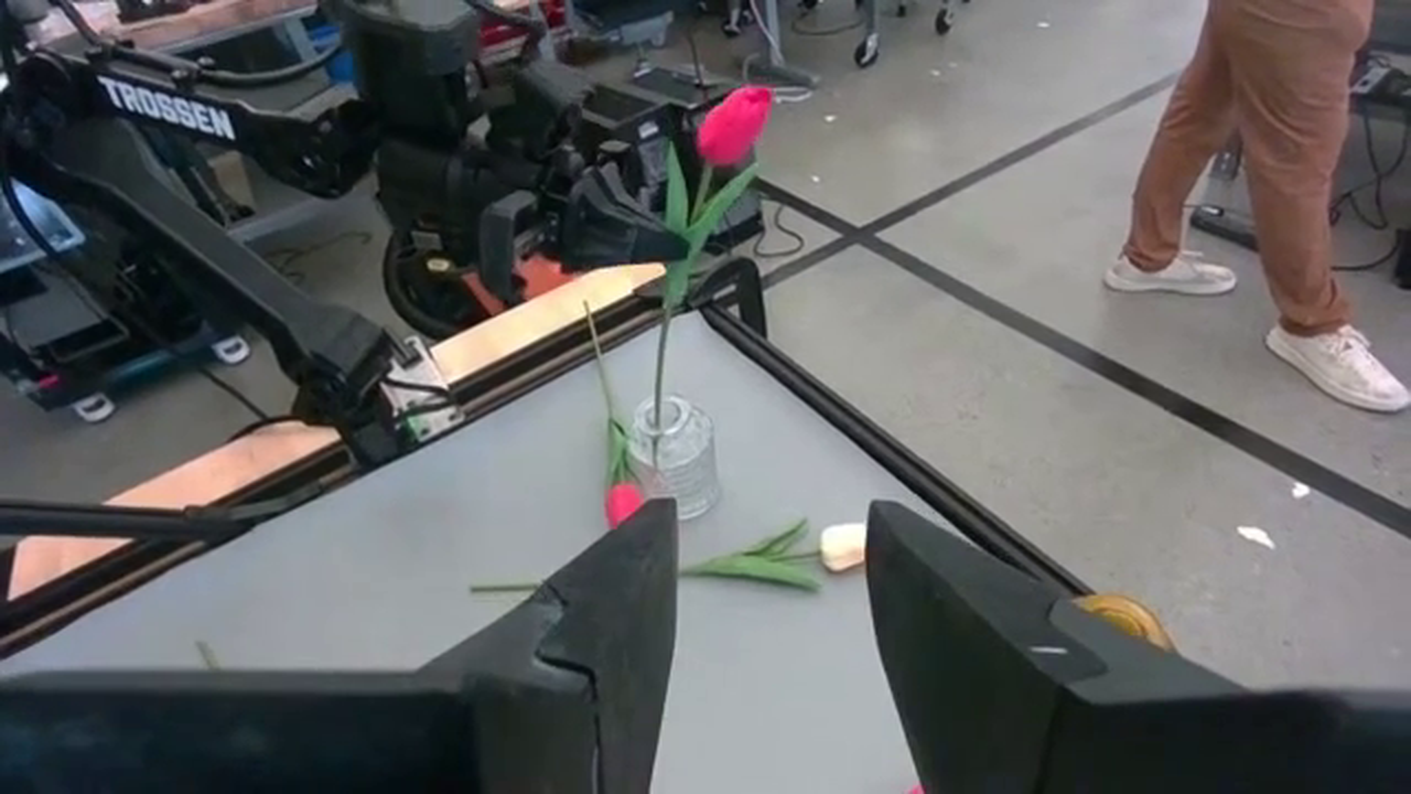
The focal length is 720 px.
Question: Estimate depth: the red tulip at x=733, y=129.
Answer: Somewhere near 40.5 cm.

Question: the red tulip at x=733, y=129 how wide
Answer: I'd put it at 3.0 cm.

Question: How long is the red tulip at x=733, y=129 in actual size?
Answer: Maybe 5.4 cm.

